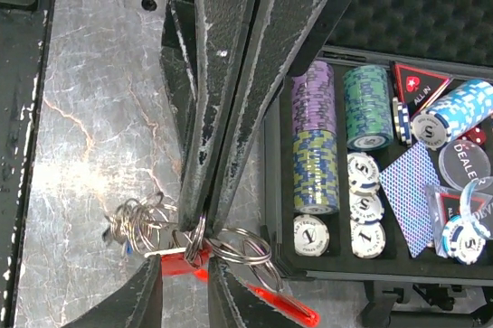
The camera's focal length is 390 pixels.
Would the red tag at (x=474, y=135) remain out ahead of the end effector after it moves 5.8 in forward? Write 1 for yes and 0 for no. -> 1
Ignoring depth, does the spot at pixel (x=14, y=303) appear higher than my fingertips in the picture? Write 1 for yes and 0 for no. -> 0
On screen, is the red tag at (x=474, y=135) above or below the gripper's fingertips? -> above
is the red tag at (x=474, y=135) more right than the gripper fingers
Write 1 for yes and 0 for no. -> 1
